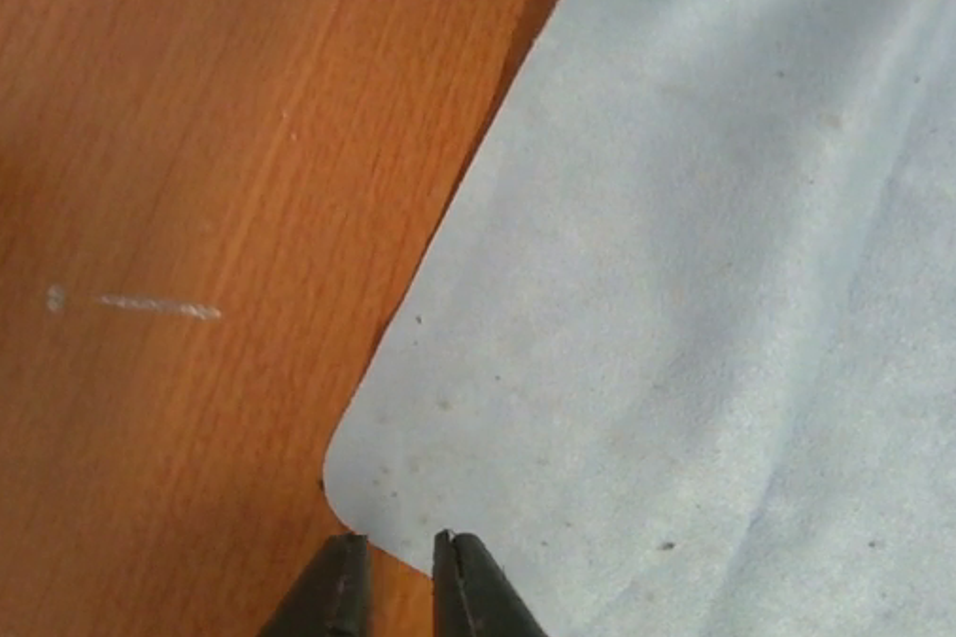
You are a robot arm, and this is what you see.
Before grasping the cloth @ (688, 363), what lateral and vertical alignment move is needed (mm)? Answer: 44 mm to the right, 16 mm up
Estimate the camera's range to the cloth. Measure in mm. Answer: ~114 mm
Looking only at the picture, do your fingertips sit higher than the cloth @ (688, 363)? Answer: no
